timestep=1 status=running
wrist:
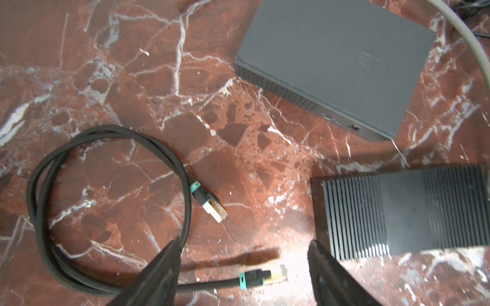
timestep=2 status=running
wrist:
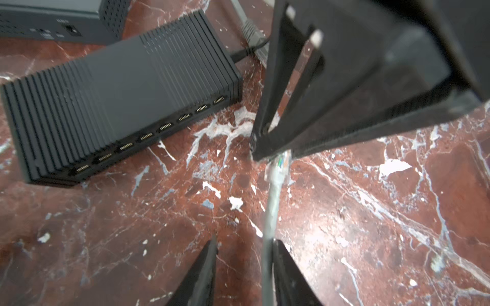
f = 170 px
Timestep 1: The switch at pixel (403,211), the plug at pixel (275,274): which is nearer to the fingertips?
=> The plug.
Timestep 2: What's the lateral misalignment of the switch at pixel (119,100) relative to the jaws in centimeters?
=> Left by 7.9 cm.
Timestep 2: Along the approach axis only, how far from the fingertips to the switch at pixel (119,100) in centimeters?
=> 5.3 cm.
